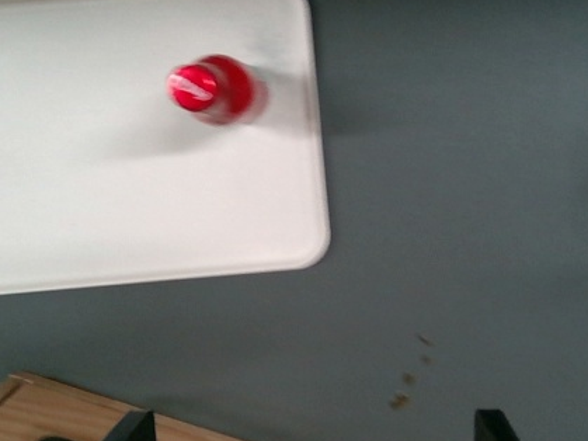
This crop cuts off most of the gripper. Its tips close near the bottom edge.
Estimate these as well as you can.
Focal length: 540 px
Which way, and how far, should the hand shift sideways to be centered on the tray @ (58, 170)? Left 0.257 metres.
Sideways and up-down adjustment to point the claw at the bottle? Left 0.075 metres, up 0.124 metres.
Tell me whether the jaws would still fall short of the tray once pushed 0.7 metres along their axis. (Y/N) N.
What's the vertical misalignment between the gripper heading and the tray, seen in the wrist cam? Up 0.068 metres.
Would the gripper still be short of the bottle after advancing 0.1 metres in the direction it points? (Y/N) Y.
